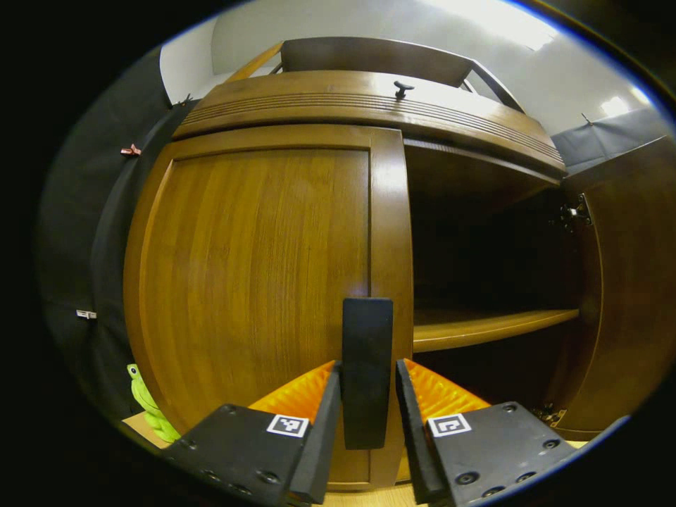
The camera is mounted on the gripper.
Pixel 355,191 — depth in cm? Answer: 17.5 cm
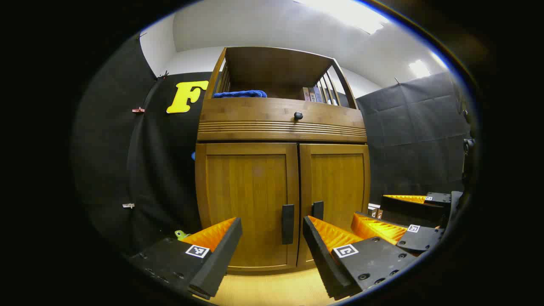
Pixel 357,172 — depth in cm? Answer: 39.9 cm
